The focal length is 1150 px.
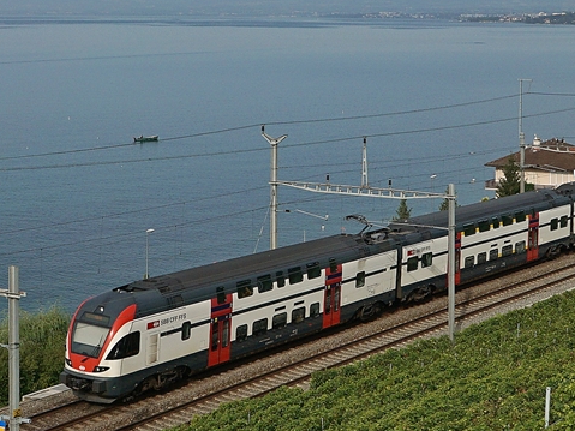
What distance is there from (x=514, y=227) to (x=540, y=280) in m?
2.11

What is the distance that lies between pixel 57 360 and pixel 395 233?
37.0ft

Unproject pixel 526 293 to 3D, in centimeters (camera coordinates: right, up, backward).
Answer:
(800, -261, -3787)

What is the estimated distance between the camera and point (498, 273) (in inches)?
1596

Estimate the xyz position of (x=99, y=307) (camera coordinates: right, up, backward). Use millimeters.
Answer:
(-4423, -2197, -27592)

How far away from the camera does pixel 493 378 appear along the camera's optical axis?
2373 centimetres

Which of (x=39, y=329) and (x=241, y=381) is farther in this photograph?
(x=39, y=329)

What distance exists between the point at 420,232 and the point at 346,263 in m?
3.97

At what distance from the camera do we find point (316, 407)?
24.8m

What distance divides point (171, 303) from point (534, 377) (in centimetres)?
944

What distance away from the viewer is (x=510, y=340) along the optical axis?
97.6 feet

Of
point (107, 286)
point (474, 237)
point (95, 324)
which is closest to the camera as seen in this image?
point (95, 324)

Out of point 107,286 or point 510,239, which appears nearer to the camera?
point 510,239

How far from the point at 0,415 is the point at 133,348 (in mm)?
3479

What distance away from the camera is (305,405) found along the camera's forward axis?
25155mm

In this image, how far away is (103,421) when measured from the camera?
2673 cm

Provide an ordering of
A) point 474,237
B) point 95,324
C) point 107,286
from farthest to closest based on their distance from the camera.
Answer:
point 107,286 > point 474,237 > point 95,324

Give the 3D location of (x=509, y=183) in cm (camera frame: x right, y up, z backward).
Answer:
(1386, 203, -7091)

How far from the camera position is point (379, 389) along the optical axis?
2621 centimetres

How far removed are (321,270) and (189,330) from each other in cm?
522

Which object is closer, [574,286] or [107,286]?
[574,286]

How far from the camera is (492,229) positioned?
39272 mm

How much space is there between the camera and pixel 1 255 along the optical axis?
76260mm
